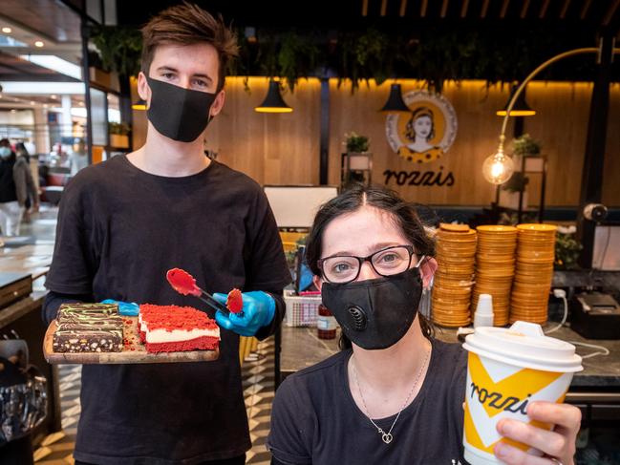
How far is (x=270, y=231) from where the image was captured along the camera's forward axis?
1822mm

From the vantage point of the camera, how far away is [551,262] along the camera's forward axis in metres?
2.74

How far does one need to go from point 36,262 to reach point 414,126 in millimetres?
6570

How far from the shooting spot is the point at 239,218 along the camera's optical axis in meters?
1.71

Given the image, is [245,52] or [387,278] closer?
[387,278]

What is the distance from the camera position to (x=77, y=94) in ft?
24.2

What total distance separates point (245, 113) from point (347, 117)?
1735mm

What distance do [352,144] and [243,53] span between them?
2244 millimetres

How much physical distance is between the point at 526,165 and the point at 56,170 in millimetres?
6787

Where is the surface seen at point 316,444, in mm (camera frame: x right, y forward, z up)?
(17, 1301, -528)

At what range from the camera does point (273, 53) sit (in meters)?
7.38

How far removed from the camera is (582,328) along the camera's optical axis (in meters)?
2.71

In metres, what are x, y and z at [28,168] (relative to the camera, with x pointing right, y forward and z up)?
(-4.66, 8.63, 1.06)

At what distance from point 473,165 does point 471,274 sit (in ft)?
21.9

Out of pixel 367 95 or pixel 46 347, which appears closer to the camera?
pixel 46 347

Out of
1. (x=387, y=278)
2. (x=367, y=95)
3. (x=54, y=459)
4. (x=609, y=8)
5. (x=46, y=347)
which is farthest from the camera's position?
(x=367, y=95)

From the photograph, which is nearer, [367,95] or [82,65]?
[82,65]

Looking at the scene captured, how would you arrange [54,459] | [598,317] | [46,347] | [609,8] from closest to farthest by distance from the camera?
[46,347] < [598,317] < [54,459] < [609,8]

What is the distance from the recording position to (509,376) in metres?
0.84

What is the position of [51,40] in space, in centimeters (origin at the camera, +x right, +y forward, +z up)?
(-368, 743, 273)

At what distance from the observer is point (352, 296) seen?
121 cm

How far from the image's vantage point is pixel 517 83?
25.2 ft

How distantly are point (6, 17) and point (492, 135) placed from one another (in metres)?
7.36
